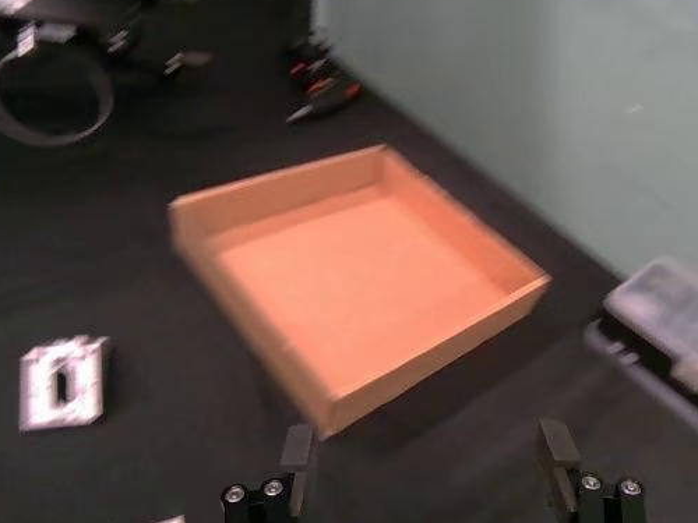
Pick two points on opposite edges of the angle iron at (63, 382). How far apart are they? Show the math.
Actual span ≈ 4.7 cm
Opposite edges: (63, 339), (63, 427)
Span in the image = 427 - 339 = 88 px
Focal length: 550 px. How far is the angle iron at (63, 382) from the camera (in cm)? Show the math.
Distance from the camera = focal length × actual span / span in the image = 550 × 4.7 / 88 = 29.4 cm
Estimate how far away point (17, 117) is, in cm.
49.2
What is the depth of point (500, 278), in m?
0.453
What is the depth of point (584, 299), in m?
0.476
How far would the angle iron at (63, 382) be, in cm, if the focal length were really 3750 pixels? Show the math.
Distance from the camera = focal length × actual span / span in the image = 3750 × 4.7 / 88 = 200.3 cm
